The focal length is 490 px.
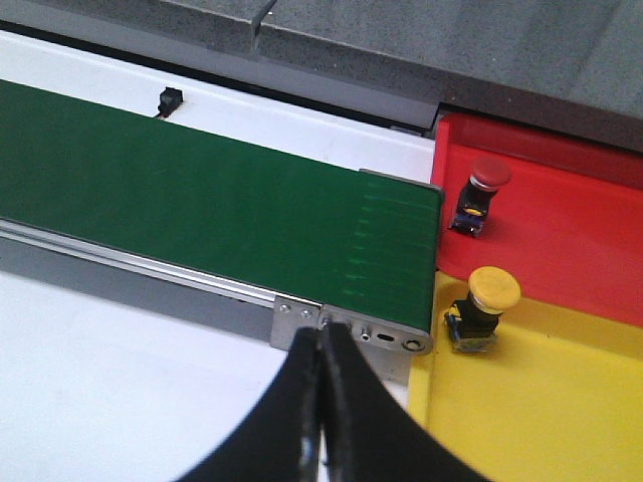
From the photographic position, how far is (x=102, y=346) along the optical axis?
378 mm

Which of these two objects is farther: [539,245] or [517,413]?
[539,245]

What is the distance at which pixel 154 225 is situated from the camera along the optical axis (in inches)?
14.66

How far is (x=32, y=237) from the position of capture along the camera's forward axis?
361 millimetres

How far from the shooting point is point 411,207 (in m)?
0.422

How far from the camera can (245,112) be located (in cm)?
59.8

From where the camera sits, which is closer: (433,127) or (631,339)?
(631,339)

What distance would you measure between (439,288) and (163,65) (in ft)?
1.475

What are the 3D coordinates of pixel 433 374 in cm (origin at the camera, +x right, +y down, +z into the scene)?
(9.1, 11.5, 39.4)

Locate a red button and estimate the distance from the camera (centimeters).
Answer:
(481,190), 46.0 centimeters

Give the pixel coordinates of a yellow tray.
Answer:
(563,403)

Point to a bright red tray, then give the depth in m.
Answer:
[573, 236], 0.517 m

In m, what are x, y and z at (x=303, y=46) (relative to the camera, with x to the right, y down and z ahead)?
(-0.016, -0.204, 0.554)

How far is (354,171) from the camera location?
0.442 m

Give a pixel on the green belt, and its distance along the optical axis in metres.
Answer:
[202,201], 0.395 metres

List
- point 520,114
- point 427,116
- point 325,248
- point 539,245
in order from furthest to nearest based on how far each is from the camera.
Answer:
point 427,116
point 520,114
point 539,245
point 325,248

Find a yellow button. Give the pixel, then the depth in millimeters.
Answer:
(484, 304), 359 millimeters

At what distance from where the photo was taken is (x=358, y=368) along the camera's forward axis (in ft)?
0.298

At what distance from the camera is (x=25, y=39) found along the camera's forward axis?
2.130ft

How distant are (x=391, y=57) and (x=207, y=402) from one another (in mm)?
393

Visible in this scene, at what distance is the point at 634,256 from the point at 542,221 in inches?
3.69

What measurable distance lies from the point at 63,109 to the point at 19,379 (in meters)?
0.235
